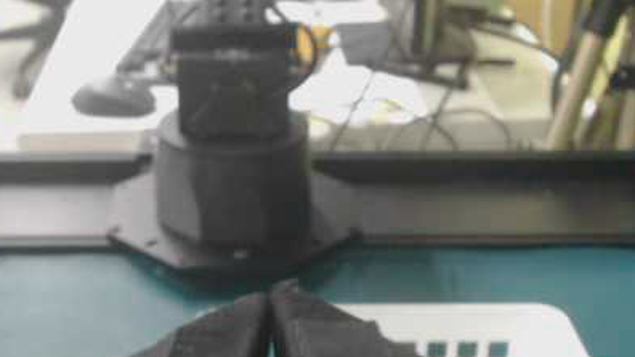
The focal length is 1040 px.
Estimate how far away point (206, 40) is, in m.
0.685
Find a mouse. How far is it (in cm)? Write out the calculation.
Location: (114, 95)
Endpoints: (74, 94), (154, 97)
Size in the image = √((154 - 74)² + (97 - 94)²) = 80 px
True size ≈ 8.7 cm
Depth = focal length × true size / size in the image = 1040 × 8.7 / 80 = 113.1 cm
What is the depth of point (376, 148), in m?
1.041
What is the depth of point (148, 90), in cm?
115.8
